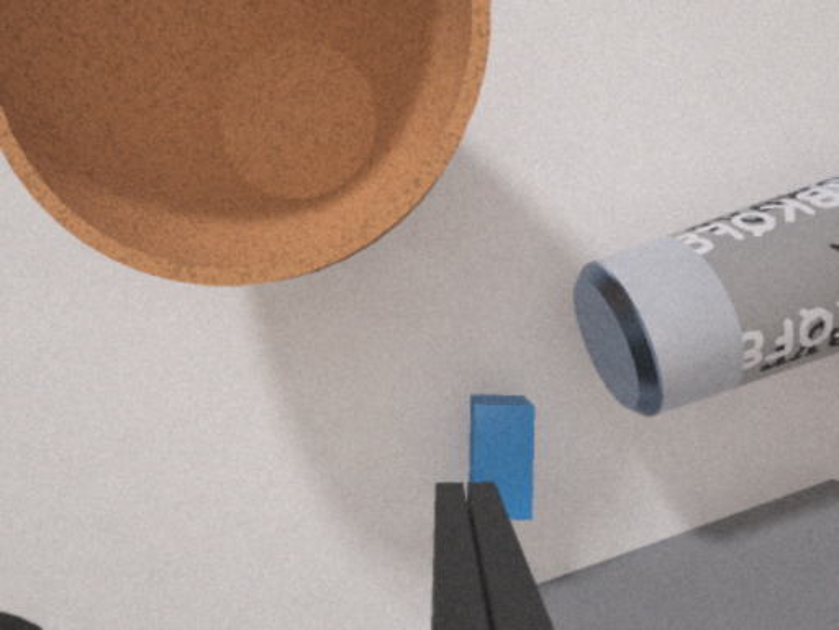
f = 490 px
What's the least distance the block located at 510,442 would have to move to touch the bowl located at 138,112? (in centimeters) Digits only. 6.7
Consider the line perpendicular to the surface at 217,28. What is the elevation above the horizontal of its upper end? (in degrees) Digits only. 38
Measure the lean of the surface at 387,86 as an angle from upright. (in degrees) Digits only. 40
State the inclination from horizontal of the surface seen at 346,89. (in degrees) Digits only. 0
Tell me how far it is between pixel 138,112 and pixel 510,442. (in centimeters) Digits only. 16.7
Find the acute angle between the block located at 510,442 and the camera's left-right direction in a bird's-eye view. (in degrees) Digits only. 89
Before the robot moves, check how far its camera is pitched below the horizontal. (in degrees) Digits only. 88
